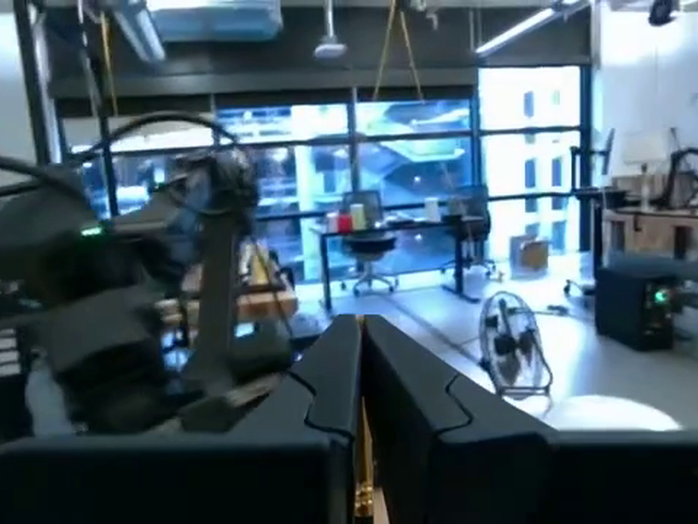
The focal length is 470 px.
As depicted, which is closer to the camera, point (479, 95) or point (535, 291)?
point (535, 291)

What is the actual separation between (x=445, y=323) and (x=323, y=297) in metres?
1.181

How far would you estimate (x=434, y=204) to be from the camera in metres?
4.485

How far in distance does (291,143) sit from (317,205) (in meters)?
0.641

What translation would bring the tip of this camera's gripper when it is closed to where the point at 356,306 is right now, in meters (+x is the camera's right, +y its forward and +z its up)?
(0.062, 4.218, -0.384)

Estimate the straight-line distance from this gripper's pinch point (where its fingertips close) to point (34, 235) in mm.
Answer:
232

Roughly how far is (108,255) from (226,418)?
0.121 metres

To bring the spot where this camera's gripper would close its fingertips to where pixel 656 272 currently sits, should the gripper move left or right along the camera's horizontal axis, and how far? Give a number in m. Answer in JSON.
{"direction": "right", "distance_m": 1.888}

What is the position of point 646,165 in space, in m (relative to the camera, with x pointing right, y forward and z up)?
(1.991, 3.250, 0.649)

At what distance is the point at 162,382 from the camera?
0.263 m

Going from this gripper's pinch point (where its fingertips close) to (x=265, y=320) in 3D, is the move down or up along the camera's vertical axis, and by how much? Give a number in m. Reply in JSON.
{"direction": "down", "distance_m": 0.174}

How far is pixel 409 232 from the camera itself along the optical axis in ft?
14.635

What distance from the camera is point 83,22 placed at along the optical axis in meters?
3.284

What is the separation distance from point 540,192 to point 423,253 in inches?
52.70

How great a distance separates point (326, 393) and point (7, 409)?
1.806 meters

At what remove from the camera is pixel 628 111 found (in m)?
4.641

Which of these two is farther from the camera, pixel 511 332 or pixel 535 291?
pixel 535 291

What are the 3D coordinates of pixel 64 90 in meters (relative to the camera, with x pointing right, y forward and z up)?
(-2.396, 3.826, 1.439)

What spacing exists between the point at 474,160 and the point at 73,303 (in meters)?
4.849

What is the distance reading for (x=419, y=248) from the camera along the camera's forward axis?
4.858 meters

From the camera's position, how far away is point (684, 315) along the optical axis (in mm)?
3127

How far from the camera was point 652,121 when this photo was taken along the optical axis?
4.633m

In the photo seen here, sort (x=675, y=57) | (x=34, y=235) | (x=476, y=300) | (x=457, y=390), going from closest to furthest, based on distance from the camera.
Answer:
1. (x=457, y=390)
2. (x=34, y=235)
3. (x=476, y=300)
4. (x=675, y=57)

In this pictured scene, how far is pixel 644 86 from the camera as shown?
461.0cm

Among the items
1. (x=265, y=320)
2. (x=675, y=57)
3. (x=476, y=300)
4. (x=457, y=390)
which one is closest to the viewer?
(x=457, y=390)

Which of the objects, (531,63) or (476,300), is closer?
(476,300)

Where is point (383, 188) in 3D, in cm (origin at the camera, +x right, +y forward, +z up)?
(33.0, 467.9, 72.2)
